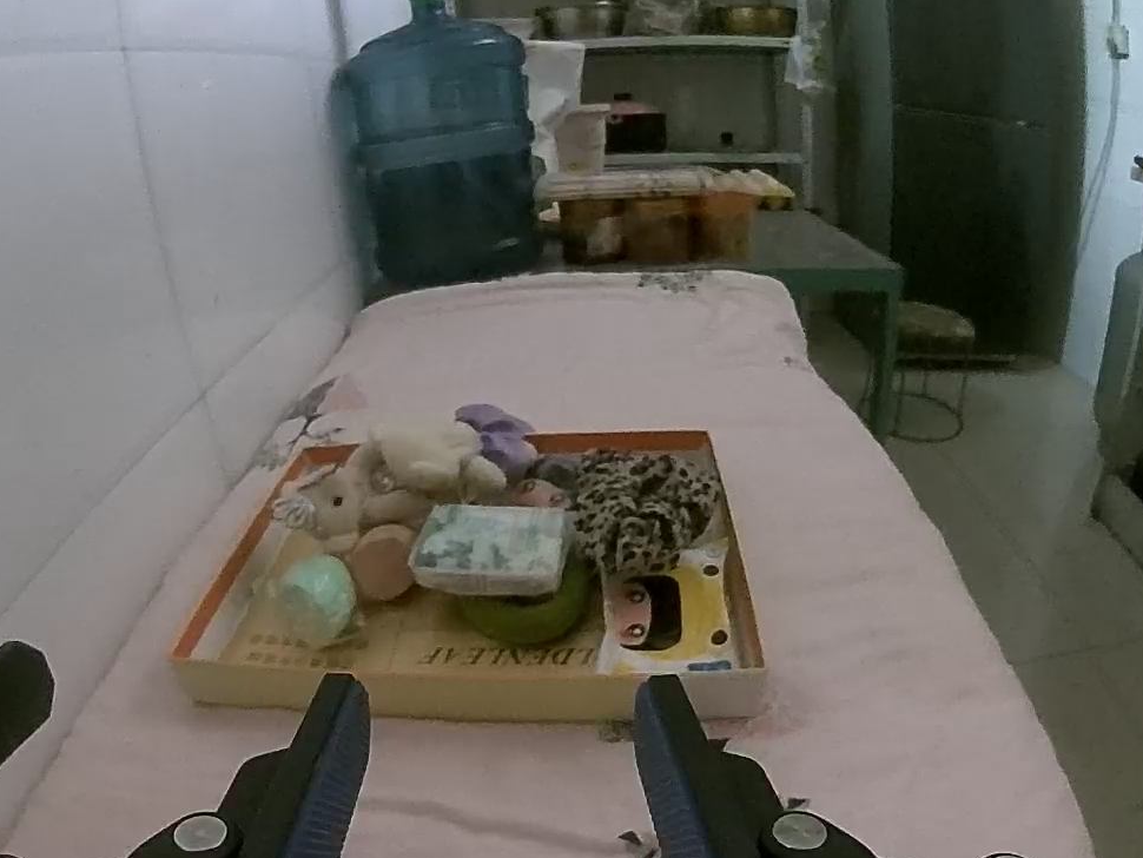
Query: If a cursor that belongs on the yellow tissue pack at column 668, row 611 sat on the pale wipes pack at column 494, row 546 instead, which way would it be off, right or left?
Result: left
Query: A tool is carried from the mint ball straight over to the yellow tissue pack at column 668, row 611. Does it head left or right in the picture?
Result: right
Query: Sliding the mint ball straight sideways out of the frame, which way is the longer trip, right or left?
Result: right
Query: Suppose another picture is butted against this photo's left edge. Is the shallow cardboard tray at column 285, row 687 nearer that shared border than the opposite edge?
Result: yes
